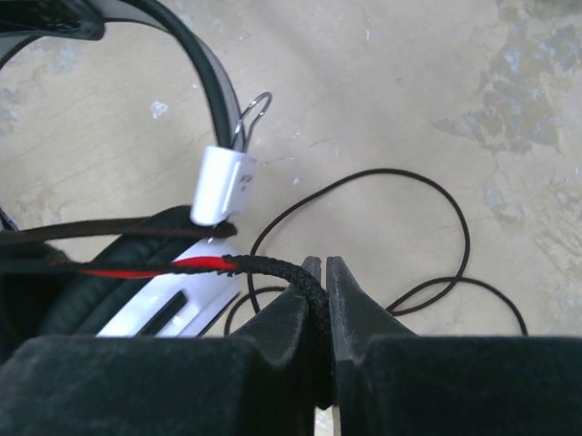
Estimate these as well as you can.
### So how far is the surface at (307, 115) from the surface at (64, 50)?
Just about 25 centimetres.

### What's the distance from my viewpoint to the surface at (428, 183)?
About 38 centimetres from the camera.

### Which is farther away in this picture, the surface at (64, 50) or the surface at (545, 41)?
Looks like the surface at (64, 50).

### i need the depth for the surface at (211, 136)
Roughly 41 centimetres.

### distance from camera to the surface at (307, 115)?
The depth is 40 centimetres.

### Which has the lower depth value, the surface at (265, 197) or the surface at (8, 298)?
That would be the surface at (8, 298).

### Quick check: how far is the surface at (428, 183) from the surface at (211, 136)?
The distance is about 21 centimetres.

